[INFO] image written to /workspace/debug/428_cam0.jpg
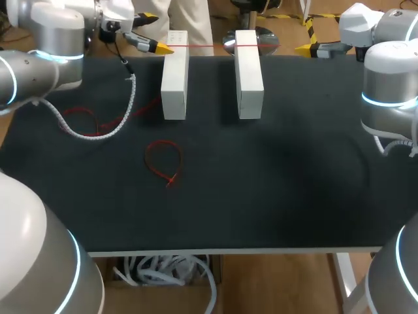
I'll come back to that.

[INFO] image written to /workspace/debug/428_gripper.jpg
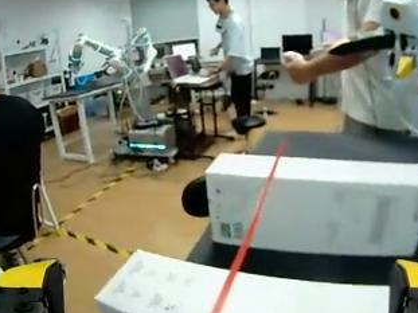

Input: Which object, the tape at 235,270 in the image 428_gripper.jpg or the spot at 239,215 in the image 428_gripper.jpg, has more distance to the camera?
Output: The spot at 239,215 in the image 428_gripper.jpg
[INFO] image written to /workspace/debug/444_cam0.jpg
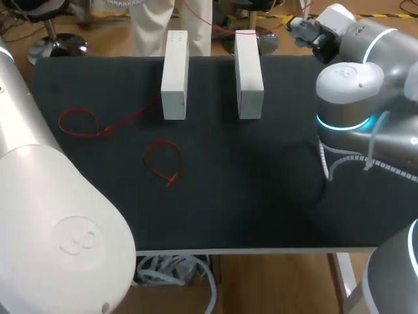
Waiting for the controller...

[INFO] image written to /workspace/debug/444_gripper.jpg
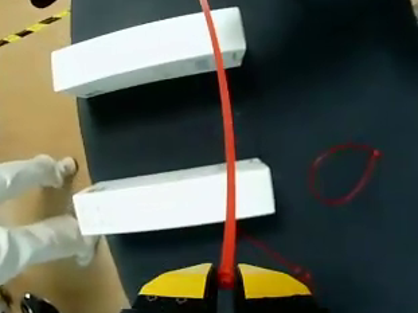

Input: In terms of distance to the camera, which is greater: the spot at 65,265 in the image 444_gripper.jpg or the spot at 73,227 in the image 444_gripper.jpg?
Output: The spot at 65,265 in the image 444_gripper.jpg
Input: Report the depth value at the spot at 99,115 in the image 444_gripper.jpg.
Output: 47 cm
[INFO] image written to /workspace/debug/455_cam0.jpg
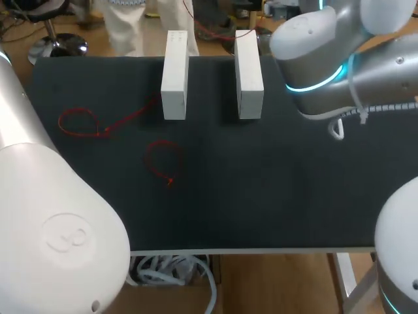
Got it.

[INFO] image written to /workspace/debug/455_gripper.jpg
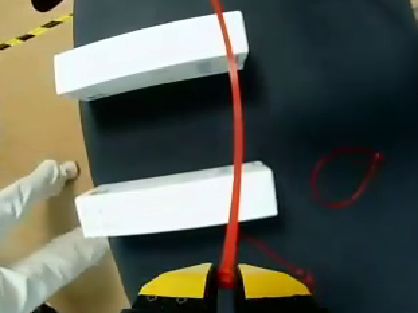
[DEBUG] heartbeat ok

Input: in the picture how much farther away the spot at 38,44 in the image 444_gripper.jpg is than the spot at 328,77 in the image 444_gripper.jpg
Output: 79 cm
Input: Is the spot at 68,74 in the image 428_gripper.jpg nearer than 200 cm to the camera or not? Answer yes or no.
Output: No
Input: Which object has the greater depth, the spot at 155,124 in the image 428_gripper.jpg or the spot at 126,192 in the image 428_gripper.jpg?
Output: The spot at 155,124 in the image 428_gripper.jpg
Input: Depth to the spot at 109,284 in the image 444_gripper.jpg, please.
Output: 139 cm
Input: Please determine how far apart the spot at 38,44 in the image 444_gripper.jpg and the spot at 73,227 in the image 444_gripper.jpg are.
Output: 96 cm
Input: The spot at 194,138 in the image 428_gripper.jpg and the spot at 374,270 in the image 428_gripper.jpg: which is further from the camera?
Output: The spot at 194,138 in the image 428_gripper.jpg
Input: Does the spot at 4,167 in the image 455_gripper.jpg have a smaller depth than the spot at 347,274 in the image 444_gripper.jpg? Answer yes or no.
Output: No
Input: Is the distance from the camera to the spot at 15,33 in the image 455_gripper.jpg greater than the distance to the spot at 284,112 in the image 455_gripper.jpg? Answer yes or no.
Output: Yes
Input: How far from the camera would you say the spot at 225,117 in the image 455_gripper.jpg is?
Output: 47 cm
